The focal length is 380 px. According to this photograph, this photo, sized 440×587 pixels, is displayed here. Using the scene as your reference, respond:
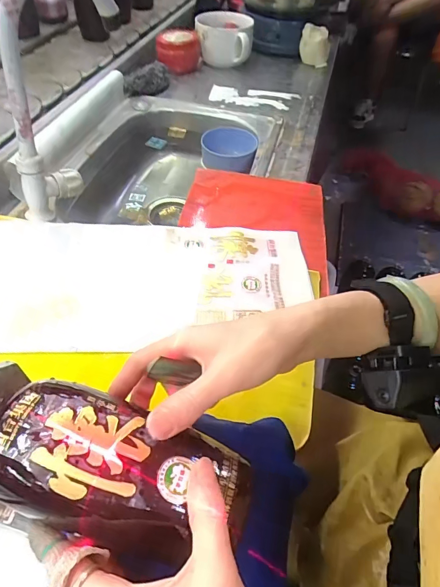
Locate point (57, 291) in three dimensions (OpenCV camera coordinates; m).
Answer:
(-0.197, -0.003, 0.457)

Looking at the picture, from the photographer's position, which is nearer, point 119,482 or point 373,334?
point 119,482

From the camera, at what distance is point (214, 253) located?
0.499 metres

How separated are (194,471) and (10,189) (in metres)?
0.584

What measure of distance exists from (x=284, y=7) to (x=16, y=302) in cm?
99.1

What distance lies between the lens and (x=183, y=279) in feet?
1.538

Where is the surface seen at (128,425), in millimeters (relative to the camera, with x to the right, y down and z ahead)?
(-59, 85, 243)

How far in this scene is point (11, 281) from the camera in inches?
18.80

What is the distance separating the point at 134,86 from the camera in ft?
2.646

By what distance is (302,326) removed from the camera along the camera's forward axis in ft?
0.865

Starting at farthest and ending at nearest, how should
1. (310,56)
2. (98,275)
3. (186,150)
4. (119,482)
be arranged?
1. (310,56)
2. (186,150)
3. (98,275)
4. (119,482)

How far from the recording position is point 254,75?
0.932 metres

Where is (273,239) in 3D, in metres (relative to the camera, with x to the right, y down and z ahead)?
(0.076, -0.076, 0.531)

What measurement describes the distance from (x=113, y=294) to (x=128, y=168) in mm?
411

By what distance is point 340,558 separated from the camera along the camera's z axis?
322 mm

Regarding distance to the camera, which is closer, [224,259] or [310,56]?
[224,259]

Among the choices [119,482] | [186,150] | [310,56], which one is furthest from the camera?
[310,56]

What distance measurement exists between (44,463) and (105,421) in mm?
40

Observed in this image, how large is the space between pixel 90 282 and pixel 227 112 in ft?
1.739

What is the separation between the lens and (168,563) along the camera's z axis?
0.225m

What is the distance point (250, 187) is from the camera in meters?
0.608

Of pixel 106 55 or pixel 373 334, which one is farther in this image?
pixel 106 55

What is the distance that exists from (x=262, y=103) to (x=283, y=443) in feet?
2.488
